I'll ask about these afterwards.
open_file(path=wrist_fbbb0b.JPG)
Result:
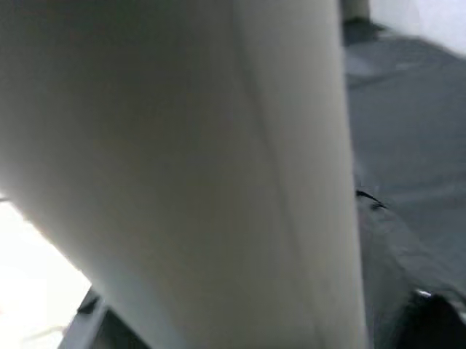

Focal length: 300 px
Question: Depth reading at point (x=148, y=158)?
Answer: 0.039 meters

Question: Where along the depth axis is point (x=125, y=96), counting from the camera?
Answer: 0.037 meters

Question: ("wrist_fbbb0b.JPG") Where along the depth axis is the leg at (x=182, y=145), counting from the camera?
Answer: 0.039 meters

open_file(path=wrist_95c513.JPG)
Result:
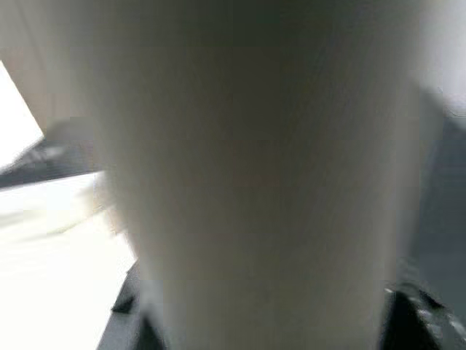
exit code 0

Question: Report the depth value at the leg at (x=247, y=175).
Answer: 0.050 meters

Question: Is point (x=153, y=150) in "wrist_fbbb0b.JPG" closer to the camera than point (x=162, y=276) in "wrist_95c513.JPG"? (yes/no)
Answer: yes

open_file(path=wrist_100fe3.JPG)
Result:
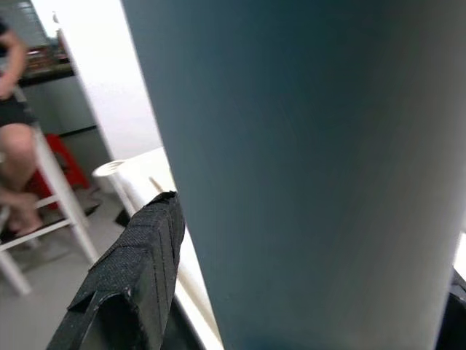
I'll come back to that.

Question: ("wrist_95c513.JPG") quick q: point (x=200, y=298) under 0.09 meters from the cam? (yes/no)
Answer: yes

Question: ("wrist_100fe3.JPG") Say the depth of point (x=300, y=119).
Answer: 0.054 meters

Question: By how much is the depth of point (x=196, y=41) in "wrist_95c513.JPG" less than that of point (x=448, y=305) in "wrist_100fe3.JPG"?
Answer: 0.022 meters

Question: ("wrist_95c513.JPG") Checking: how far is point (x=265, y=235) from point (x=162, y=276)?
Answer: 0.024 meters

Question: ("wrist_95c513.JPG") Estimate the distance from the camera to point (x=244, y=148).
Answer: 0.049 meters

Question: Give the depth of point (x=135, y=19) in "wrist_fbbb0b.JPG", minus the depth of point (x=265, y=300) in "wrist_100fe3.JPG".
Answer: -0.029 meters

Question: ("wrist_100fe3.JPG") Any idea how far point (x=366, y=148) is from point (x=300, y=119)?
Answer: 0.013 meters

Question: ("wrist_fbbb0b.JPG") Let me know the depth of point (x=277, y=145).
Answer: 0.041 meters

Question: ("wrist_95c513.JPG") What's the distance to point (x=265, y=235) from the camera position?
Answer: 0.052 meters

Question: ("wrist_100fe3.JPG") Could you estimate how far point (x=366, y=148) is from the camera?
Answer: 0.054 meters

